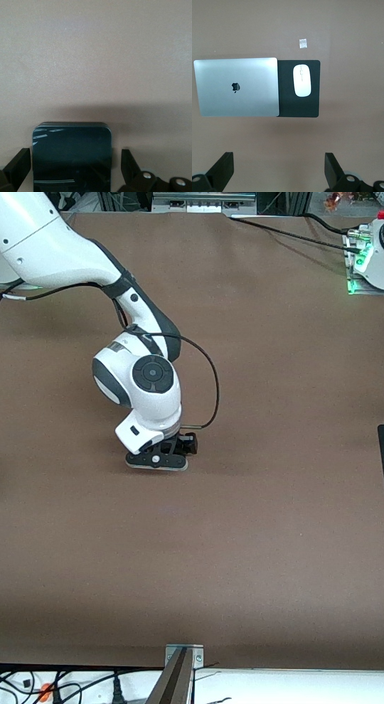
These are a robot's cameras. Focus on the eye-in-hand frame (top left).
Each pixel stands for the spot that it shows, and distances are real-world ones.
est. distance the point at (117, 103) to the point at (185, 171): 99 mm
the point at (154, 144) distance from lens: 157 mm
depth to the point at (117, 103): 154 mm
greater camera distance (the phone near (72, 157), the point at (185, 171)): the point at (185, 171)
distance camera to the point at (66, 77): 150 mm
